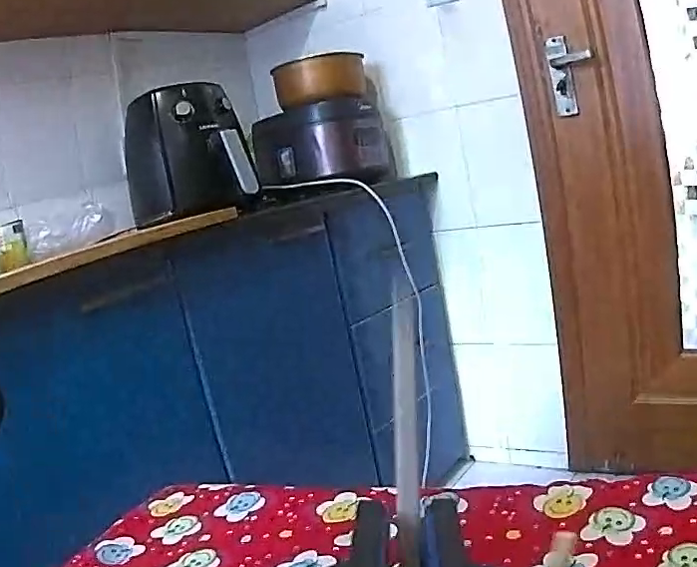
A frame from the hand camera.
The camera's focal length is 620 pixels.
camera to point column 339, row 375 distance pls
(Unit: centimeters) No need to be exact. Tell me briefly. Point column 339, row 375 sits 121 cm from the camera.
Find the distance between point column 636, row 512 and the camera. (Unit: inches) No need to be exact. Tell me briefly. Point column 636, row 512 is at a depth of 13 in.
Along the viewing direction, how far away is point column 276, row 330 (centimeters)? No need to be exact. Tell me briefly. In camera coordinates, point column 276, row 330 has a depth of 107 cm.
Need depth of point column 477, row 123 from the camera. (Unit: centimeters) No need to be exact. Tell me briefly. The z-distance from the camera to point column 477, row 123 is 139 cm.
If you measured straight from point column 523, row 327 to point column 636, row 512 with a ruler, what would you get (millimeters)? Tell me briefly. The real-world distance between point column 523, row 327 and point column 636, row 512 is approximately 1144 mm.
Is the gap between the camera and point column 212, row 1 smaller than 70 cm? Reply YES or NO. NO.
